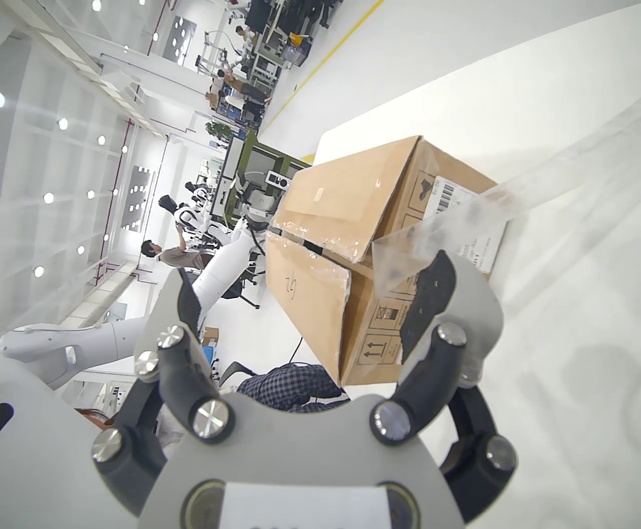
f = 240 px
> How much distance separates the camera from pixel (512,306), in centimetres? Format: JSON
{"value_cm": 24}
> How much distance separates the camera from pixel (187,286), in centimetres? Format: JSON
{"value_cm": 11}
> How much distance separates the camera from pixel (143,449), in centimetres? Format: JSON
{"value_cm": 6}
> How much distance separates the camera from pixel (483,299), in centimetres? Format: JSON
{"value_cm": 8}
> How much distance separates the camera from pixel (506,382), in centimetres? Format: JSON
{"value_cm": 23}
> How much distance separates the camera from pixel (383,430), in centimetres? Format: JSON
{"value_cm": 5}
